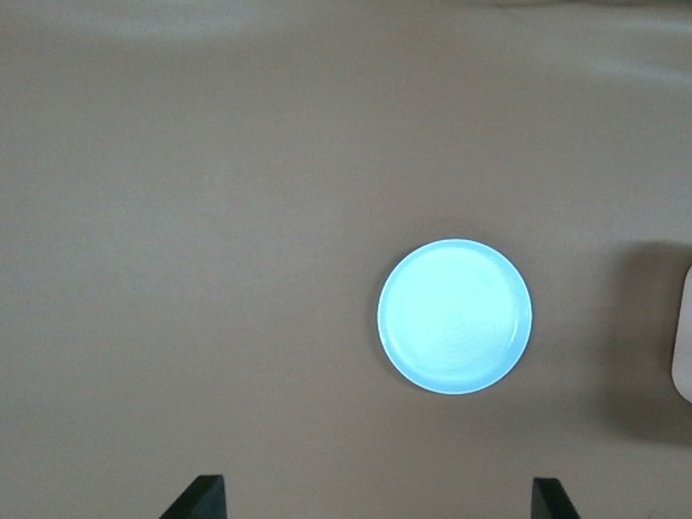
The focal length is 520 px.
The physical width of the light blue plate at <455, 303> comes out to 7 inches.
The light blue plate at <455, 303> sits 25 inches from the camera.
